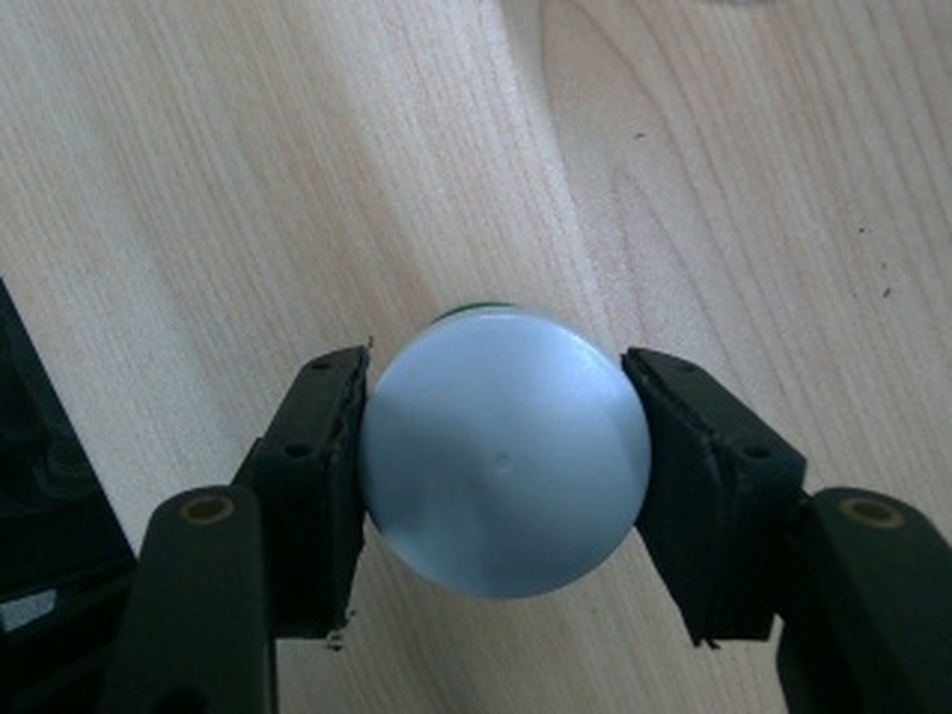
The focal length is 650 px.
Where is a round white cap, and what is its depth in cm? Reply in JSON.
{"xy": [501, 450], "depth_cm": 8.1}
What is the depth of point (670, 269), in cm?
13.6
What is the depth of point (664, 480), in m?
0.084
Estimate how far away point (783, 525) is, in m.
0.069
